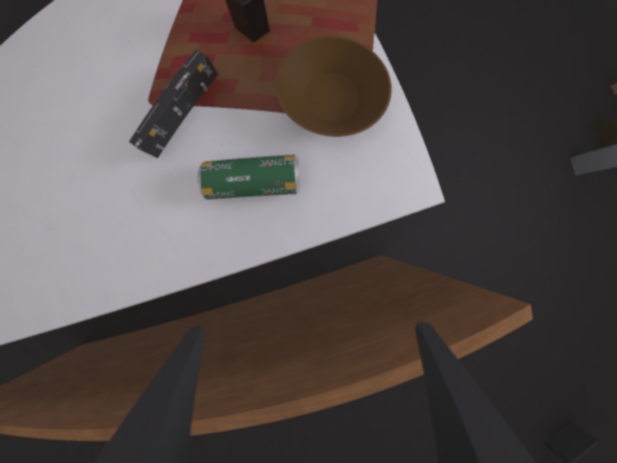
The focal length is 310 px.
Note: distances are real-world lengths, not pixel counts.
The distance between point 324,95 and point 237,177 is 18.0 cm.
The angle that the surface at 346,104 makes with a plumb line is 90°.
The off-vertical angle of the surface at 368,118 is 38°.
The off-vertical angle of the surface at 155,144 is 0°.
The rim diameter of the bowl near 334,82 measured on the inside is 15.1 cm.
